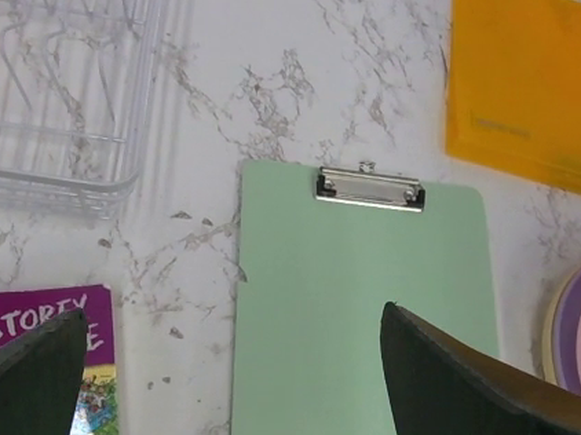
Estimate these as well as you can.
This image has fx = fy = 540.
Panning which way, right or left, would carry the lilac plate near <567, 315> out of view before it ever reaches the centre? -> Left.
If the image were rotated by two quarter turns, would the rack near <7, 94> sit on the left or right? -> Right.
